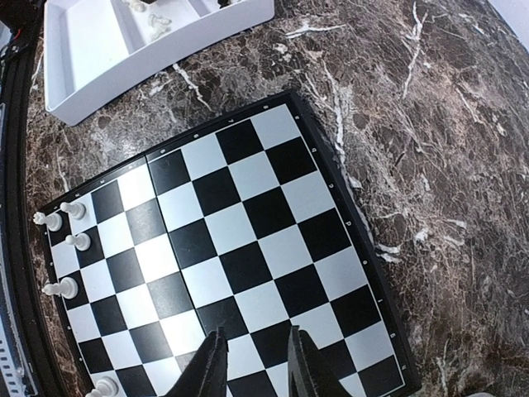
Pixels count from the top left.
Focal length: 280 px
How far must the end effector move forward until its tips are level with the board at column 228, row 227? Roughly is fine. Reply in plain English. Answer: For the fingertips to be even with the board, the arm must advance 12 cm.
Quick one: is the white tray at column 100, row 51 leftward of the tool tip? Write 1 for yes and 0 for no. Answer: 1
In which direction and by how much should the end effector translate sideways to align with the white pawn at column 76, row 210? Roughly is fine. Reply in plain English. Answer: The side offset from the fingertips to the white pawn at column 76, row 210 works out to 16 cm to the left.
Work out how far left or right the board is from the claw. Roughly is fine. Reply in plain English. Answer: The left-right offset of the board with respect to the end effector is 2 cm to the left.
